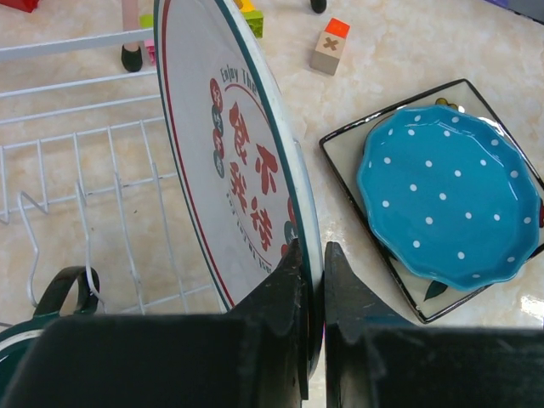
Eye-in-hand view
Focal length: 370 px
Would panning the wrist camera slightly left bring the blue white-dotted plate @ (449, 191) nearer the image centre?
=> no
Does the blue white-dotted plate @ (449, 191) come before or after the image centre in a left-to-right scan?
=> after
Scanning sideways across the image, starting from which edge, right or left, would the dish rack @ (65, 197) turn up later?
=> right
